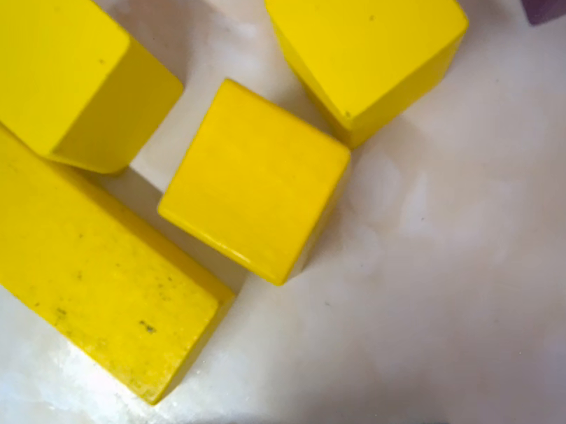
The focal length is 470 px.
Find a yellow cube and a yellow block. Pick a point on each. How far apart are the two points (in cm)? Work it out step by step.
Yellow cube: pixel (46, 61), depth: about 9.7 cm
Yellow block: pixel (32, 221), depth: about 11.2 cm
Difference in the image plane: about 3.2 cm
Depth difference = 11.2 - 9.7 = 1.5 cm
Straight-line distance = sqrt(difference in the image plane^2 + depth difference^2) = sqrt(3.2^2 + 1.5^2) = 3.5 cm
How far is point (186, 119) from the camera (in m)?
0.125
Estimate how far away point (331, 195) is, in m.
0.096
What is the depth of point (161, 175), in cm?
12.6
